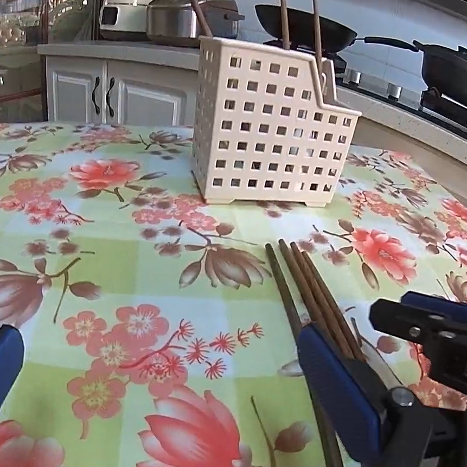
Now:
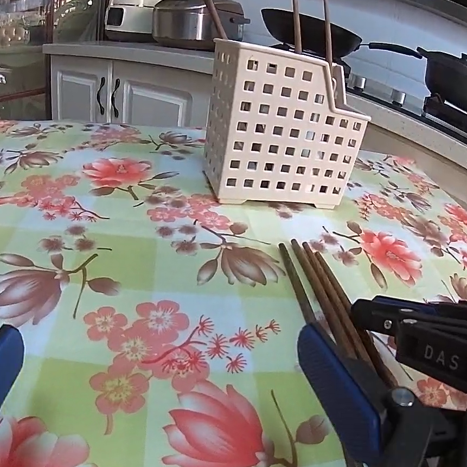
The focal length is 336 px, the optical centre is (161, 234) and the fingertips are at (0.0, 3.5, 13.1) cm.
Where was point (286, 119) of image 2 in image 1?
[272, 116]
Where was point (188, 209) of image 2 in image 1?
[174, 210]
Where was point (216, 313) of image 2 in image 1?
[197, 317]
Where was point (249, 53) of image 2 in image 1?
[232, 51]
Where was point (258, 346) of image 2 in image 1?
[240, 350]
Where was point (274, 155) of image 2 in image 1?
[261, 154]
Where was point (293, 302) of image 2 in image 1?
[278, 304]
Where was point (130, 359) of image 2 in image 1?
[108, 364]
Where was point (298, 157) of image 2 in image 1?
[286, 154]
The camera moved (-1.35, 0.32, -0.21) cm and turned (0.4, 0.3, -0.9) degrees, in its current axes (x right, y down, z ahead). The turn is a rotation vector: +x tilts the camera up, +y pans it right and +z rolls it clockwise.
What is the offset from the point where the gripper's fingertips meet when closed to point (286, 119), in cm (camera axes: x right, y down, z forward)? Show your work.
Same point in image 1: (272, 116)
Lens distortion: too large to triangulate
Estimated depth ≈ 26.1 cm
Right of the camera ≈ 10.7 cm
Down from the camera ≈ -9.9 cm
Offset = (right, down, depth) − fingertips = (10.7, -9.9, 26.1) − (0.0, 3.5, 13.1) = (10.7, -13.4, 13.0) cm
If I closed now, would that point be between the fingertips? no
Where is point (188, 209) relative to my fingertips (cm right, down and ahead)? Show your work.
Same point in image 1: (174, 210)
Lens distortion: small
Without the rotation = (174, 210) rotated by (-0.4, -0.3, 0.9) degrees = (173, 213)
Shift in x = 173 − 188 = -15 px
Pixels from centre = 173 − 161 = 12 px
Depth = (focal length × move right − pixels from centre × move ahead) / shift = (336 × (-1.35) − 12 × (-0.21)) / (-15) = (-453.6 − (-2.52)) / (-15) = -451.08 / (-15) = 30.1 cm
Right of the camera = (x − centre x) × depth / focal length = (188 − 161) × 30.1 / 336 = 2.4 cm
Down from the camera = (y − centre y) × depth / focal length = (209 − 234) × 30.1 / 336 = -2.2 cm
Offset = (right, down, depth) − fingertips = (2.4, -2.2, 30.1) − (0.0, 3.5, 13.1) = (2.4, -5.7, 17.0) cm
If I closed now, would that point be between the fingertips? no
